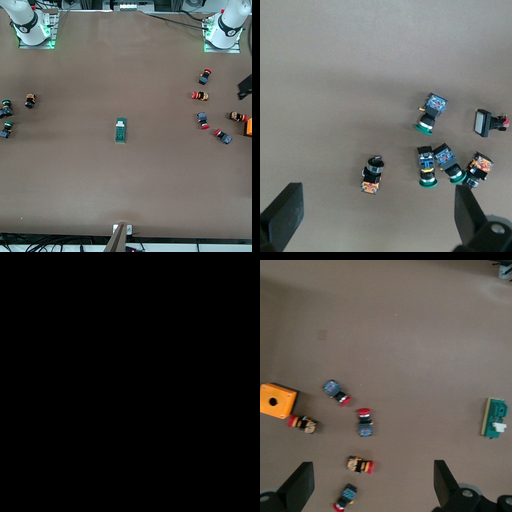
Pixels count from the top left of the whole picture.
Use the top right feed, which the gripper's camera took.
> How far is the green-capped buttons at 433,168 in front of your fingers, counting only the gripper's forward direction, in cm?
Around 34 centimetres
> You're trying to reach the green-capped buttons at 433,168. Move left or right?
Right
